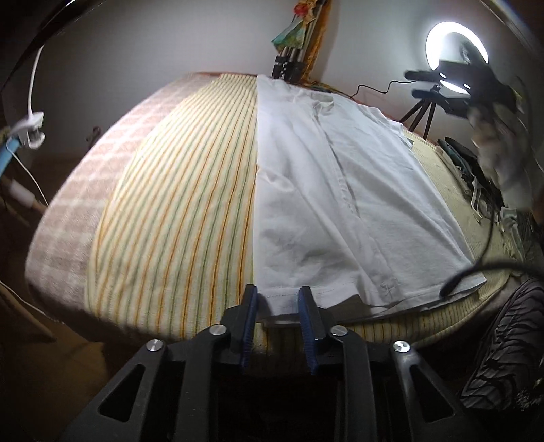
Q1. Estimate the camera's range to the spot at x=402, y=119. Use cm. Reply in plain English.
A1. Relative to the camera, the spot at x=402, y=119 sits at a depth of 53.3 cm.

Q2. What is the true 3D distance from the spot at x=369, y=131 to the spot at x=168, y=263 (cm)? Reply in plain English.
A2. The straight-line distance between the spot at x=369, y=131 and the spot at x=168, y=263 is 38.8 cm.

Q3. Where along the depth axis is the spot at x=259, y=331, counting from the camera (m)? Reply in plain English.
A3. From where the picture was taken, the spot at x=259, y=331 is about 0.124 m away.

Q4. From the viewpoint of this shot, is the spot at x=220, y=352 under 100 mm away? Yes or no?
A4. yes

